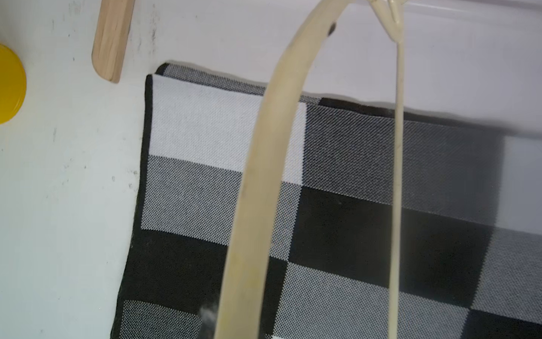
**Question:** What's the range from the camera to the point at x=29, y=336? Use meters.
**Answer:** Roughly 0.262 meters.

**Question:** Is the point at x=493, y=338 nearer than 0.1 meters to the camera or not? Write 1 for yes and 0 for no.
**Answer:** 0

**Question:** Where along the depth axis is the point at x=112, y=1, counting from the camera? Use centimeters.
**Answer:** 24.7 centimeters or so.

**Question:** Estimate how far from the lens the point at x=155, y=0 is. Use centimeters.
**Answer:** 26.0 centimeters from the camera.

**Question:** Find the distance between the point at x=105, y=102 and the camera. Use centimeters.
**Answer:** Roughly 26.0 centimeters from the viewpoint.

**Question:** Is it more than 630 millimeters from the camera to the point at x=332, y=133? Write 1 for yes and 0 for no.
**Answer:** 0

